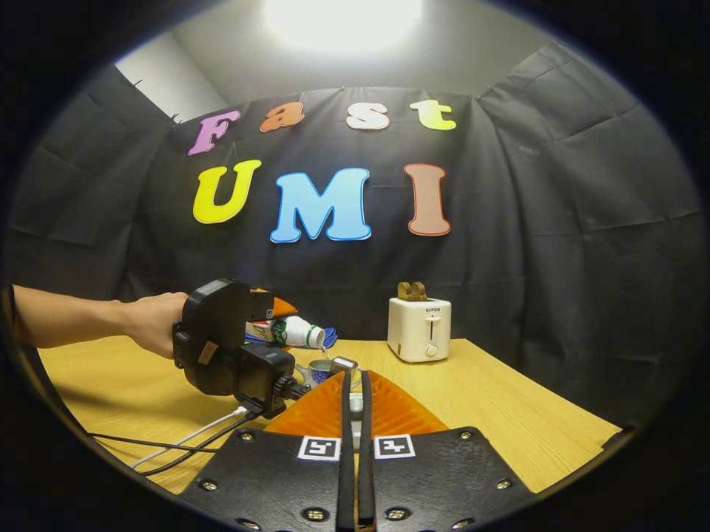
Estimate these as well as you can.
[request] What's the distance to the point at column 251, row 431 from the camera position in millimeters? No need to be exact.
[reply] 59 mm
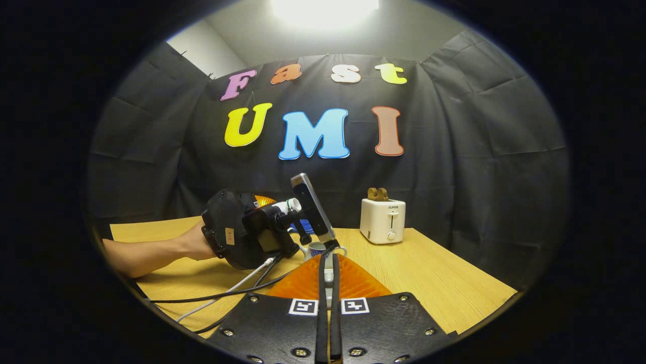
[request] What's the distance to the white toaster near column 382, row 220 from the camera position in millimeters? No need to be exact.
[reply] 490 mm
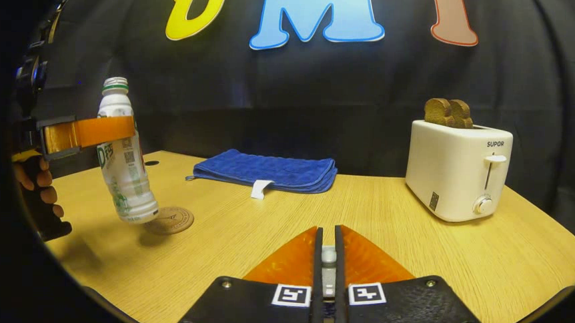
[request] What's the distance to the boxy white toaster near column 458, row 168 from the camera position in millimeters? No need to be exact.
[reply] 226 mm
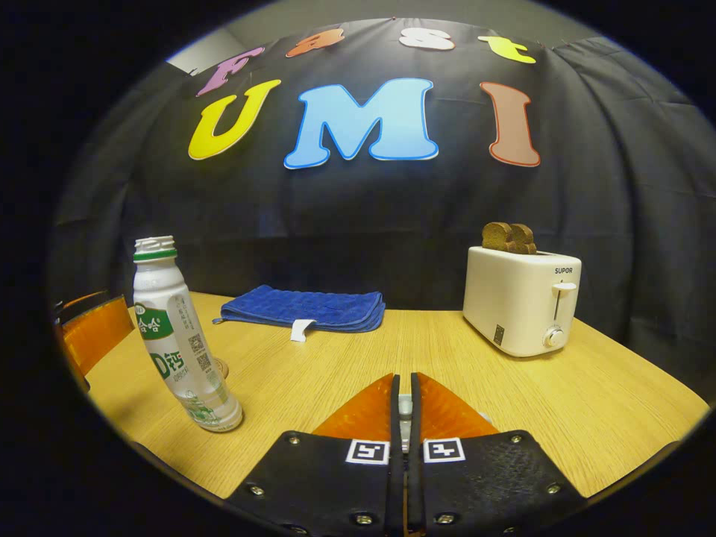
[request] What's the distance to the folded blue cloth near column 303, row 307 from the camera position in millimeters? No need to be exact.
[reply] 485 mm
